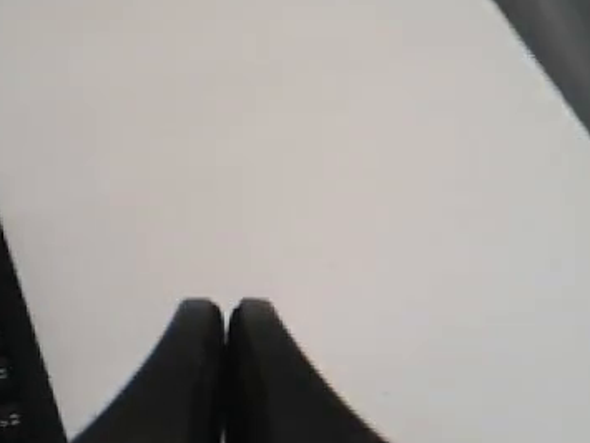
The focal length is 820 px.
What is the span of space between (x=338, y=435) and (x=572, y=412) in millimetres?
406

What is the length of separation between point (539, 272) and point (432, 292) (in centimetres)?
7.3

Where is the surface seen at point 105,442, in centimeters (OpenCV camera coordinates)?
(-1.8, 2.1, 7.7)

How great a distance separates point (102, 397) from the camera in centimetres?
36.7

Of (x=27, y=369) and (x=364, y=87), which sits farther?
(x=364, y=87)

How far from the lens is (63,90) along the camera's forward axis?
0.429 meters

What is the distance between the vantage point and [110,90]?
17.30 inches

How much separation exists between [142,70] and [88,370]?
0.175 metres

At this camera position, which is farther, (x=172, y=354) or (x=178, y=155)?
(x=178, y=155)

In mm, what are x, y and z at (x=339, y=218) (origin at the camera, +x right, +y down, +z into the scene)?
(24, -2, 456)

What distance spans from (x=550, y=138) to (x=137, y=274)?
29.0 cm

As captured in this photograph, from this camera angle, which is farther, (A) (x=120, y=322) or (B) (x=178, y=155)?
(B) (x=178, y=155)

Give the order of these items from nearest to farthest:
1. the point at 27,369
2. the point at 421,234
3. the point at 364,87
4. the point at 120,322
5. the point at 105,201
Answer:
1. the point at 27,369
2. the point at 120,322
3. the point at 105,201
4. the point at 421,234
5. the point at 364,87

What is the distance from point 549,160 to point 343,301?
0.604 ft

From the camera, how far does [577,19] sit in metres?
1.169

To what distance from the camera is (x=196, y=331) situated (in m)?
0.104

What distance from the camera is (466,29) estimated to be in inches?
22.10

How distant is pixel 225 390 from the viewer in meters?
0.101

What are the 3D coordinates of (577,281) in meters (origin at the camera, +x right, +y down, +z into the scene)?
(0.161, 0.034, 0.495)

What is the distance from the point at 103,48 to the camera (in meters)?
0.450

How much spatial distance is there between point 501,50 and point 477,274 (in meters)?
0.175

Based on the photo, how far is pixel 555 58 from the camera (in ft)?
4.012

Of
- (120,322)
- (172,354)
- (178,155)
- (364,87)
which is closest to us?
(172,354)
